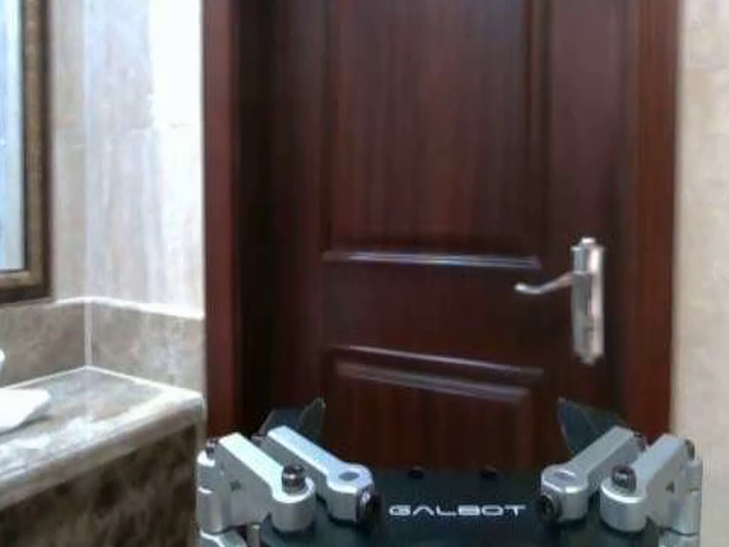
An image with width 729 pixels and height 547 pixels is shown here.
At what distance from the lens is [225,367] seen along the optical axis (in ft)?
3.23

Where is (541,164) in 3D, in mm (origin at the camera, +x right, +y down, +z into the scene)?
(288, -133, 770)

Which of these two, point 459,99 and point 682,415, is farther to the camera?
point 459,99

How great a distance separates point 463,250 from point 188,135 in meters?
0.59

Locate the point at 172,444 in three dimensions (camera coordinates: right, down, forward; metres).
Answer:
(-0.355, 0.239, 0.976)

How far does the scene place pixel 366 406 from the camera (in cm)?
96.3

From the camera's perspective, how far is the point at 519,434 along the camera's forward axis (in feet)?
2.66

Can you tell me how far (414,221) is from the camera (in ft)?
2.93

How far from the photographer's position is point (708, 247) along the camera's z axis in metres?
0.58

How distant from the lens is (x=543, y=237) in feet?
2.54

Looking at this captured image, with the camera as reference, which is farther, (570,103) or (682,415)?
(570,103)

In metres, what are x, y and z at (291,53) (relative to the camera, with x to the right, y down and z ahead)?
(-0.143, -0.335, 1.012)

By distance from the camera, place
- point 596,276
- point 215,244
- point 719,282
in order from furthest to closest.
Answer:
point 215,244 → point 596,276 → point 719,282

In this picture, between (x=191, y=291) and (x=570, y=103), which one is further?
(x=191, y=291)

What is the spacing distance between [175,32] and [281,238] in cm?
39.6

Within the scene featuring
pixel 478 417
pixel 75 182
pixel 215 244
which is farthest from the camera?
pixel 75 182

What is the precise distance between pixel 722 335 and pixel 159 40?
43.64 inches

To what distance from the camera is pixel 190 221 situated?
104.5cm

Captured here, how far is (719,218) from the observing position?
57.0 centimetres

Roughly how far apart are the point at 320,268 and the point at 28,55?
67.9 cm

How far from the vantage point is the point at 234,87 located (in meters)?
0.96

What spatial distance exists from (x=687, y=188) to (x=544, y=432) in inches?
14.16

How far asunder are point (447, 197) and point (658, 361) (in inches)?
15.42
